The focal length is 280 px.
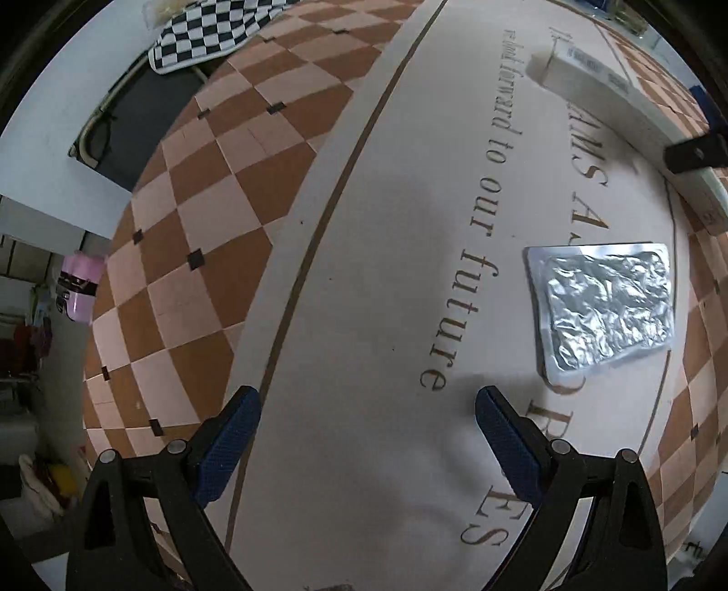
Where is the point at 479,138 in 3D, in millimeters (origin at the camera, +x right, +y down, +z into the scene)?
(58, -87, 116)

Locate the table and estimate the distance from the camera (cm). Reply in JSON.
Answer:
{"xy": [364, 282], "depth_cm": 11.2}

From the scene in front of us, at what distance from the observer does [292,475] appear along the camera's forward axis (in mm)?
102

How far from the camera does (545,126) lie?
0.369 ft

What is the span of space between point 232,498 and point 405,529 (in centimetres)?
8.4

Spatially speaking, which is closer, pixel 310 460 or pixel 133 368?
pixel 310 460

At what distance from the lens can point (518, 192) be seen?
10.9cm

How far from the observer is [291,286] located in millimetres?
117

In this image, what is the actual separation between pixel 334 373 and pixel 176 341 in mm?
92

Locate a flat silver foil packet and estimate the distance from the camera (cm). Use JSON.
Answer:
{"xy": [603, 309], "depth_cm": 9.1}

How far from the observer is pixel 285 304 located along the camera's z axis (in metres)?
0.12

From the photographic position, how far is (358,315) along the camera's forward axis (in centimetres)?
11.0

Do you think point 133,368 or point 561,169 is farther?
point 133,368

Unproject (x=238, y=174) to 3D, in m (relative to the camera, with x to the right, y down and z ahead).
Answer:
(-0.072, -0.075, 0.132)

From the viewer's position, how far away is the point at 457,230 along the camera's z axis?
0.361ft

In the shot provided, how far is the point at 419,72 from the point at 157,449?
0.952 feet

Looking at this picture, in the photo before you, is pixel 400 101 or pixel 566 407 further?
pixel 400 101

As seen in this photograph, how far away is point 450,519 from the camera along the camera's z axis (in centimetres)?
8.9

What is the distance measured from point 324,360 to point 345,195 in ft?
0.24
